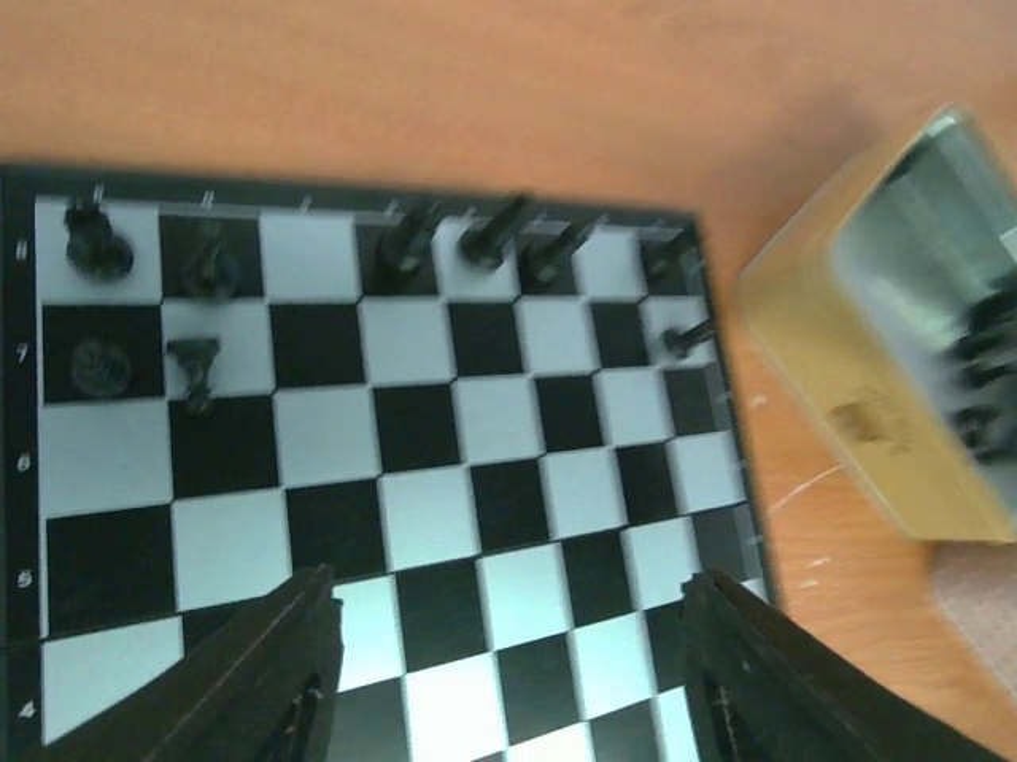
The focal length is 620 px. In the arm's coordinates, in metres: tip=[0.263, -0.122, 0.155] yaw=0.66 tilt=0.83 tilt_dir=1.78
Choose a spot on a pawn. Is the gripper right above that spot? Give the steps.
Pawn: at (100, 254)
Where the gripper would land: (350, 589)
Offset right in the picture ≈ -0.083 m
Offset up in the picture ≈ 0.095 m
Picture right, in the arm's axes = (cos(yaw), sin(yaw)) = (cos(0.66), sin(0.66)) = (0.790, 0.613)
Picture up, in the arm's axes = (-sin(yaw), cos(yaw)) = (-0.613, 0.790)
Move = offset right * picture right + offset up * picture up = -0.083 * (0.790, 0.613) + 0.095 * (-0.613, 0.790) = (-0.124, 0.024) m
New position = tip + move = (0.263, -0.122) + (-0.124, 0.024) = (0.139, -0.098) m
Length of the move = sqrt((-0.124)^2 + 0.024^2) = 0.126 m
Lined up (within 0.02 m)? 0.126 >= 0.02, so no
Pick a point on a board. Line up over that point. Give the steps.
Board: at (510, 475)
Where the gripper would land: (350, 589)
Offset right in the picture ≈ 0.055 m
Offset up in the picture ≈ 0.040 m
Picture right, in the arm's axes = (cos(yaw), sin(yaw)) = (cos(0.66), sin(0.66)) = (0.790, 0.613)
Picture up, in the arm's axes = (-sin(yaw), cos(yaw)) = (-0.613, 0.790)
Move = offset right * picture right + offset up * picture up = 0.055 * (0.790, 0.613) + 0.040 * (-0.613, 0.790) = (0.019, 0.065) m
New position = tip + move = (0.263, -0.122) + (0.019, 0.065) = (0.282, -0.057) m
Length of the move = sqrt(0.019^2 + 0.065^2) = 0.068 m
Lined up already (within 0.02 m)? 0.068 >= 0.02, so no
